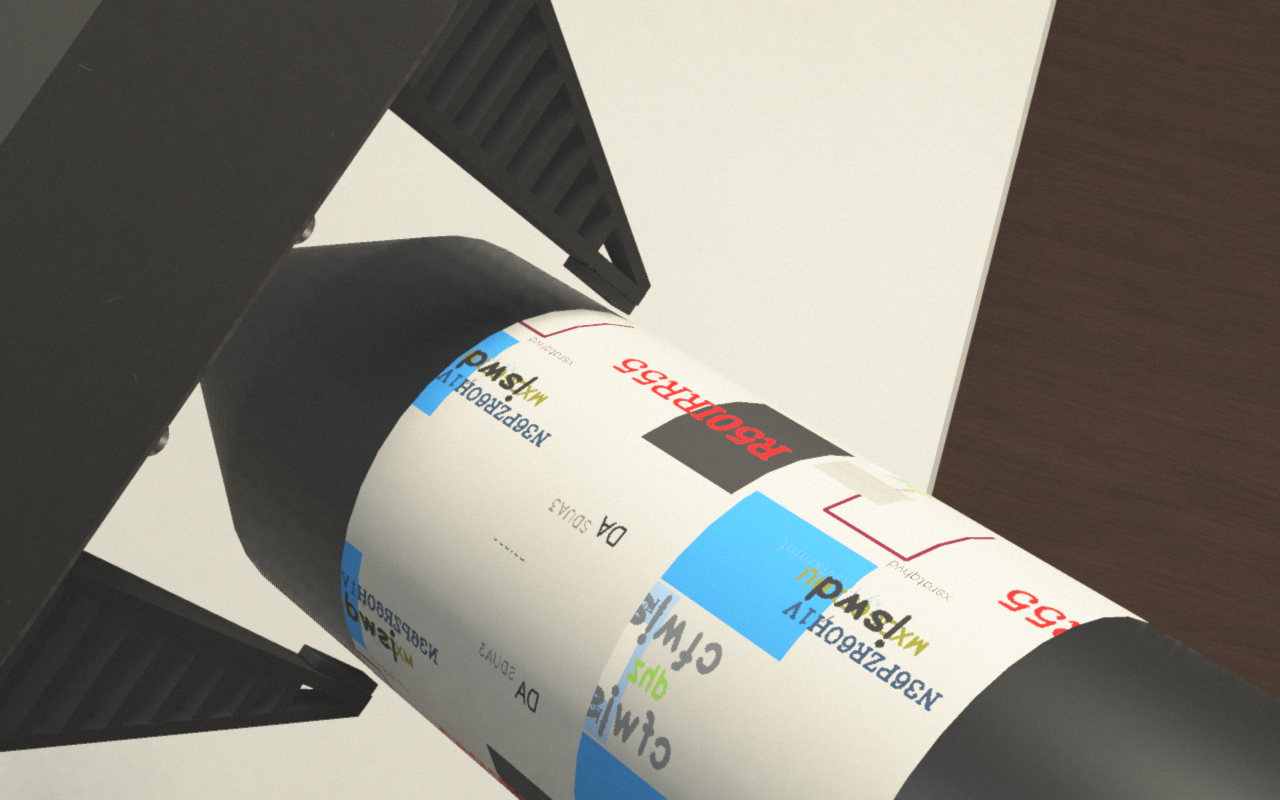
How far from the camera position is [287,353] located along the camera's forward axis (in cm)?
33.9

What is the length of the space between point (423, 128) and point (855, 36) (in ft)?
1.39

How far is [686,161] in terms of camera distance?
2.226 ft

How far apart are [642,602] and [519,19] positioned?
0.09 metres

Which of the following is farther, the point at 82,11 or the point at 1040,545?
the point at 1040,545

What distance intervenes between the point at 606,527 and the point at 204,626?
6.5cm

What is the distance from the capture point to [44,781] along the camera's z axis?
0.60 meters

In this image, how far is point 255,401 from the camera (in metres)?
0.34

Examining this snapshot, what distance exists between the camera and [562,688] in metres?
0.28

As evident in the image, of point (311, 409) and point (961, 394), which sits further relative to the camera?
point (961, 394)

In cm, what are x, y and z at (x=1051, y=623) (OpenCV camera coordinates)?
(5.4, 2.9, 26.1)

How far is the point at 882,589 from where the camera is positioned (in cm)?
26.7

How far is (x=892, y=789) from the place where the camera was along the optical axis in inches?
9.77

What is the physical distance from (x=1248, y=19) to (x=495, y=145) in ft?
4.73

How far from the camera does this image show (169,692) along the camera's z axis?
0.30 metres

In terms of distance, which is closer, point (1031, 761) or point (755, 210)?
point (1031, 761)

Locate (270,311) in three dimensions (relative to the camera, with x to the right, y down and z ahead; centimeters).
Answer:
(-6.6, -1.6, 35.3)

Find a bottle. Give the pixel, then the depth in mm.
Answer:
(670,564), 280 mm
